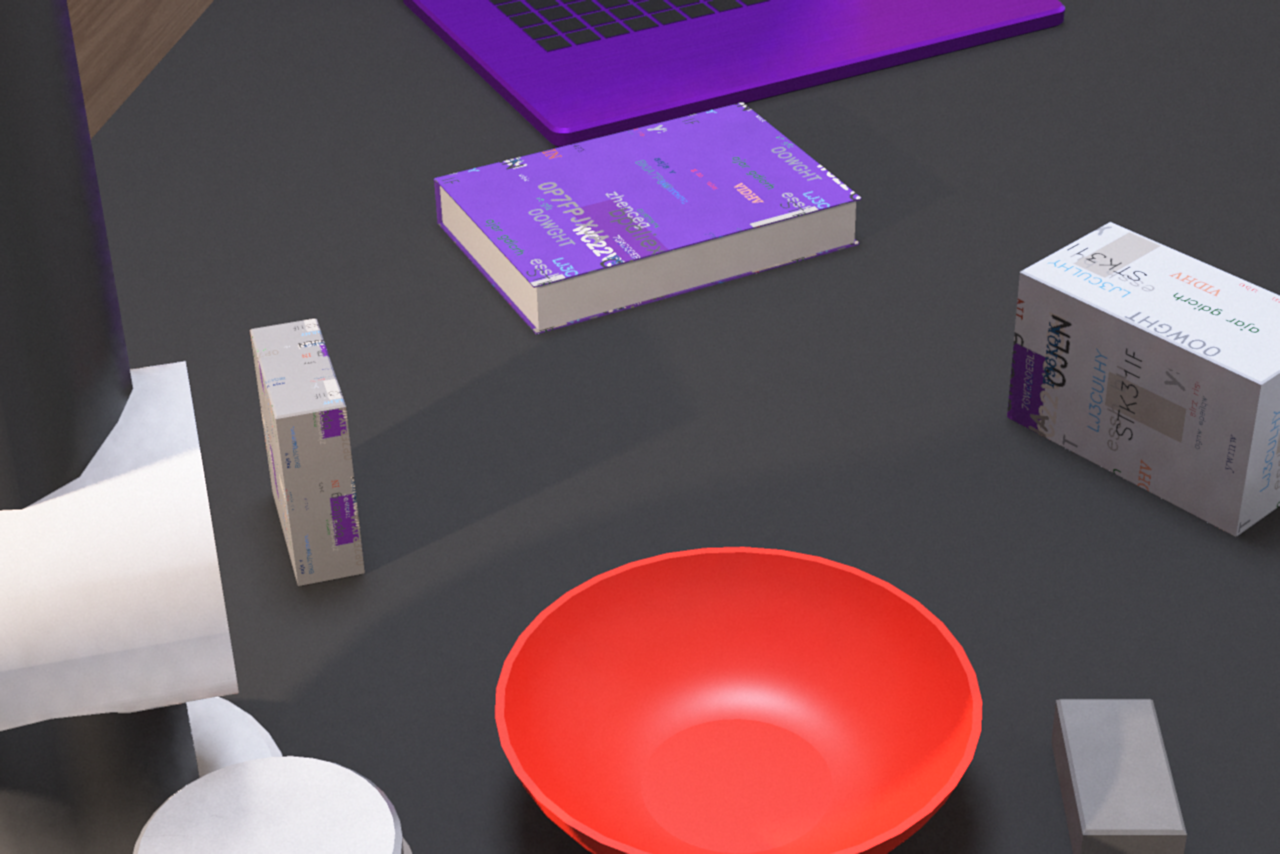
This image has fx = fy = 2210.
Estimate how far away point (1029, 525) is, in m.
0.922
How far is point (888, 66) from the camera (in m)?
1.282
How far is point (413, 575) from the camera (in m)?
0.902
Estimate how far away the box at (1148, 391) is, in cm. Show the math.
Physical size ≈ 9.7 cm
Edge pixels: (1113, 472), (1204, 263)
Apparent size = sqrt((1204 - 1113)^2 + (472 - 263)^2) = 228 px
Depth = focal length * physical size / apparent size = 2210 * 9.7 / 228 = 94.0 cm
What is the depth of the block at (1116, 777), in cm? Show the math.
Physical size ≈ 3.8 cm
Edge pixels: (1060, 788), (1169, 767)
Apparent size = sqrt((1169 - 1060)^2 + (788 - 767)^2) = 111 px
Depth = focal length * physical size / apparent size = 2210 * 3.8 / 111 = 75.7 cm
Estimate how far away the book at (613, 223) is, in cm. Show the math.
Physical size ≈ 18.6 cm
Edge pixels: (471, 259), (826, 171)
Apparent size = sqrt((826 - 471)^2 + (259 - 171)^2) = 366 px
Depth = focal length * physical size / apparent size = 2210 * 18.6 / 366 = 112.3 cm
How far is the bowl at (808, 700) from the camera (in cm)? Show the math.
Physical size ≈ 16.8 cm
Edge pixels: (496, 700), (981, 700)
Apparent size = 981 - 496 = 485 px
Depth = focal length * physical size / apparent size = 2210 * 16.8 / 485 = 76.6 cm
